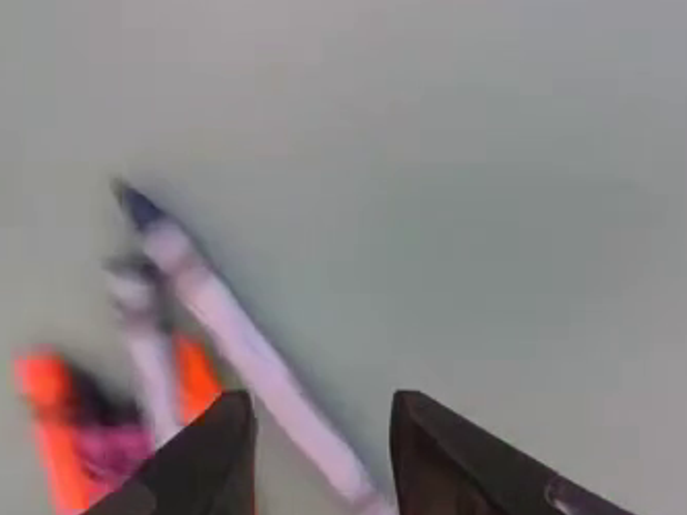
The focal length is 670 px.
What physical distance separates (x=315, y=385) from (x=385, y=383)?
0.015 metres

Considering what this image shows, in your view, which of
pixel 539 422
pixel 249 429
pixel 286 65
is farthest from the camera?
pixel 539 422

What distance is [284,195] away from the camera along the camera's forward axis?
13.7 centimetres

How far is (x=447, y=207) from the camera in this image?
13.9 cm

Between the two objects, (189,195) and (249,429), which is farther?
(189,195)

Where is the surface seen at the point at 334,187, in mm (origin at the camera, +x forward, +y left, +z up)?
(137, 2, 14)

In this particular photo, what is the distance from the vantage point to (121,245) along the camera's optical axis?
13.7cm

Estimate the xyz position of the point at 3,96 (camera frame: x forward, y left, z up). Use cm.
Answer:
(12.9, 6.8, 3.2)

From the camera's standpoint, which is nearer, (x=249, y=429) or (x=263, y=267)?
(x=249, y=429)

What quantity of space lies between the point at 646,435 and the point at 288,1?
11.8cm

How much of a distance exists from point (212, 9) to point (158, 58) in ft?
0.045

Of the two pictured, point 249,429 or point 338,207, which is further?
point 338,207

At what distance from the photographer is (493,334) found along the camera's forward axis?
146 millimetres

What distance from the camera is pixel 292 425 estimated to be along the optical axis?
145mm

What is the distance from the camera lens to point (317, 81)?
0.132 metres

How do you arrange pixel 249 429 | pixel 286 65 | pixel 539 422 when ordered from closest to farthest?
pixel 249 429
pixel 286 65
pixel 539 422

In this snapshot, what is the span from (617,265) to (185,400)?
0.094 meters

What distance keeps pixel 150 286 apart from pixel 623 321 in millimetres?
99

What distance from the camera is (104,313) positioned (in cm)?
14.1

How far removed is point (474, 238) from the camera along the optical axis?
14.0 cm

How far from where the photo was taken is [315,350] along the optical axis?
145mm

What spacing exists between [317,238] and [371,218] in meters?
0.012

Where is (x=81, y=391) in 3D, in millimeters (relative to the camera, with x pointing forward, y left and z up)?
(144, 59, -30)
